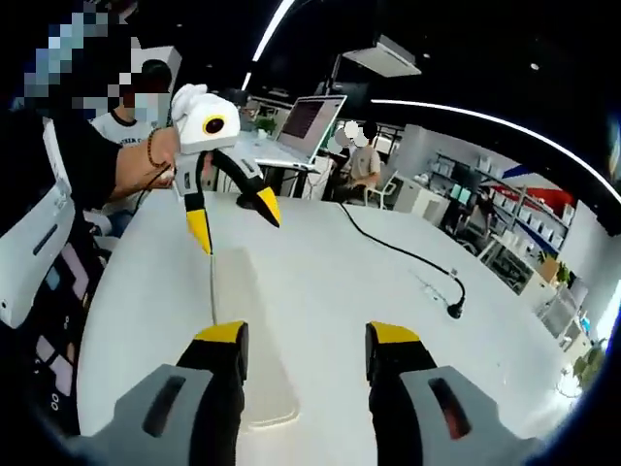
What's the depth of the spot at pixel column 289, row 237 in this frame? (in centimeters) Somewhere near 42.9 cm.
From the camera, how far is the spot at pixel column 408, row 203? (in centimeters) Roughly 305.6 cm.
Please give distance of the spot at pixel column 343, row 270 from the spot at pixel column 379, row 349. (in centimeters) Around 30.0 cm.
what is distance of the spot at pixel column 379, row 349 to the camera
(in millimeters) Maybe 77 mm.
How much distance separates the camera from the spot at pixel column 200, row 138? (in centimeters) The spot at pixel column 200, row 138 sits about 19.3 cm away.
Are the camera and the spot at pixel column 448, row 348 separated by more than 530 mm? No.
